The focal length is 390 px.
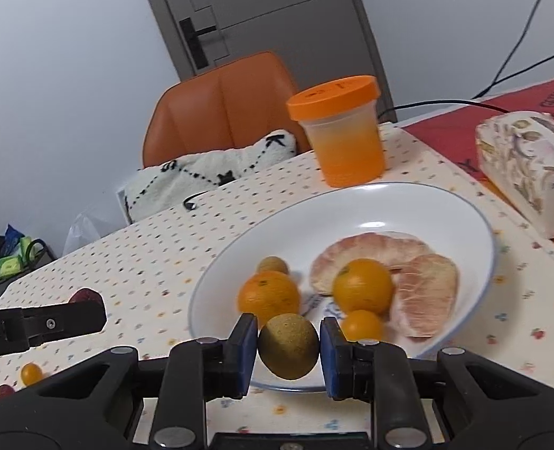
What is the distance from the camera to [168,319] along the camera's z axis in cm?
33.4

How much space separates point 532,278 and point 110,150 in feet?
5.984

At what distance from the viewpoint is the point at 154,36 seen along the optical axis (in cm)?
154.8

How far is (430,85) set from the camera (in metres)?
1.343

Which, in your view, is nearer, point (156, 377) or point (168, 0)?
point (156, 377)

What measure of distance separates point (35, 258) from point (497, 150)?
1992 mm

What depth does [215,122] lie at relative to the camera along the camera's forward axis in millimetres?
1015

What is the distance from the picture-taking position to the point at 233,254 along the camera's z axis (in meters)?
0.321

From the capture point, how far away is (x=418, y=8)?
1158mm

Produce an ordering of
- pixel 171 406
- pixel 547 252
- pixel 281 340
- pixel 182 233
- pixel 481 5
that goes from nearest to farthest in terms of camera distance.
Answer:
1. pixel 171 406
2. pixel 281 340
3. pixel 547 252
4. pixel 182 233
5. pixel 481 5

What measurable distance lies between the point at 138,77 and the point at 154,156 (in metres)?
0.826

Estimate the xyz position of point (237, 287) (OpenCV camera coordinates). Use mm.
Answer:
(-31, 48, 302)

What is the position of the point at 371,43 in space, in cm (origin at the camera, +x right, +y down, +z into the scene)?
(43.2, -84.3, 166.2)

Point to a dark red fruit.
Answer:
[4,391]

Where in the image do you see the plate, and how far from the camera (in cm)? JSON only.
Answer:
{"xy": [465, 211], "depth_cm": 25.0}

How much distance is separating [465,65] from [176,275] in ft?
3.591

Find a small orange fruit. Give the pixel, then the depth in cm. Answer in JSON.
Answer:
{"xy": [30, 372], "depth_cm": 30.0}

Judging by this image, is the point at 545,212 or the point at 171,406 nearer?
the point at 171,406

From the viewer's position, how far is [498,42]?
0.848m

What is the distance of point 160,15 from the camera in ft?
4.914
